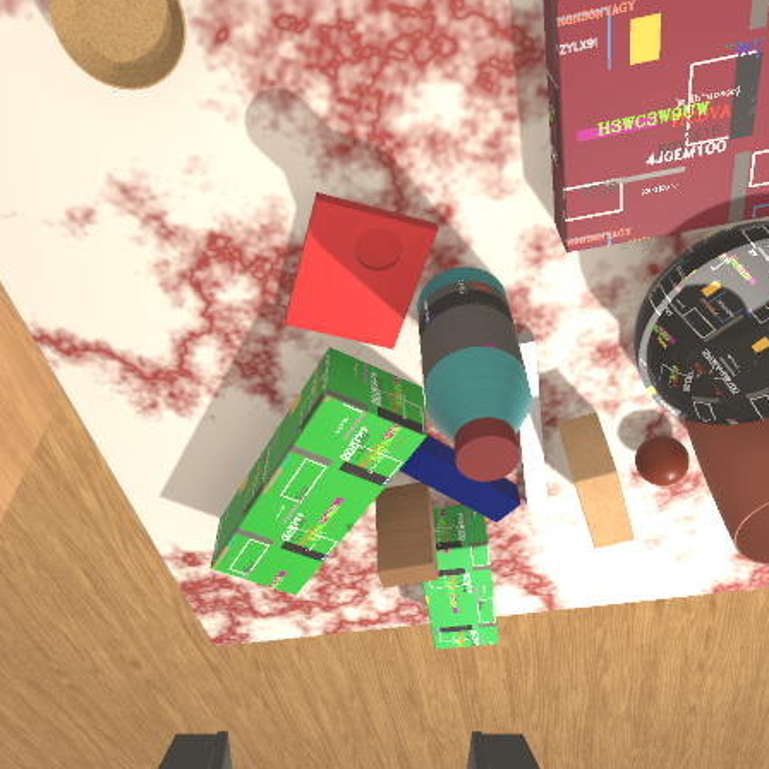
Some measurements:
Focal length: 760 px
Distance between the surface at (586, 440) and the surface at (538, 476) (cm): 5cm
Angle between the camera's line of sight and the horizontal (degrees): 51 degrees
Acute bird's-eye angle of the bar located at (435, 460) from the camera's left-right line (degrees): 38 degrees
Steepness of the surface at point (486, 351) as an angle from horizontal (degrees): 90 degrees
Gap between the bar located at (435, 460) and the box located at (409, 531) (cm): 1cm
